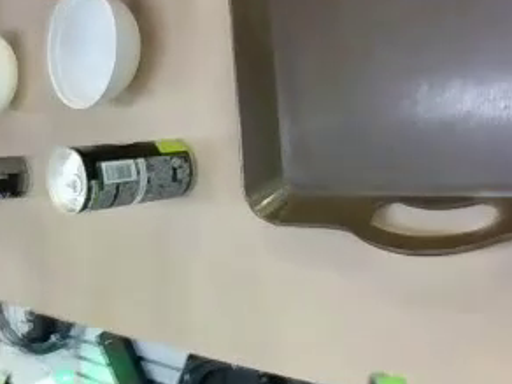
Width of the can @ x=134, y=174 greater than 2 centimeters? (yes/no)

yes

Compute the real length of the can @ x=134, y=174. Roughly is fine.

around 12 centimeters

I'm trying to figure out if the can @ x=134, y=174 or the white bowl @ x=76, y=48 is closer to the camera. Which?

the can

